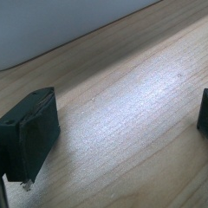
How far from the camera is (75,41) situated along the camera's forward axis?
0.13m

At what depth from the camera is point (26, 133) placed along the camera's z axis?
0.232 ft

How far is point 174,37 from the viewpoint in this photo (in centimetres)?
13.0

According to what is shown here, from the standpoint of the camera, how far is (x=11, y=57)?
0.11 meters

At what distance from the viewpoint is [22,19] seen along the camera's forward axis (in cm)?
9.6

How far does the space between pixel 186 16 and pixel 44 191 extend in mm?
150

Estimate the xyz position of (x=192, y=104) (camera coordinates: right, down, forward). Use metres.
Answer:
(0.053, 0.000, 0.109)

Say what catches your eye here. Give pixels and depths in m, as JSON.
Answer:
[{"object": "wooden table", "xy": [140, 130], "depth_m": 0.104}]

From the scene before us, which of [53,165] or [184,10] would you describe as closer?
[53,165]

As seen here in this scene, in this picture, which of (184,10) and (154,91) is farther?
(184,10)

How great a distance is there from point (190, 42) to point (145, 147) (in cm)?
8.2

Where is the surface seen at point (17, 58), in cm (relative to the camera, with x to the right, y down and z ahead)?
(-5.2, -2.7, 11.6)

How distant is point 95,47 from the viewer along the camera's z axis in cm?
12.8

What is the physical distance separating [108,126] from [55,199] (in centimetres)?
4.4

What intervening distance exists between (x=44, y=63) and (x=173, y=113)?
0.09 m

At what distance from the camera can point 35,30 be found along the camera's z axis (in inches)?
4.14

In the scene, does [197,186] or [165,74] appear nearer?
[197,186]

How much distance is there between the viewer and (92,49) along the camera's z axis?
0.13 meters
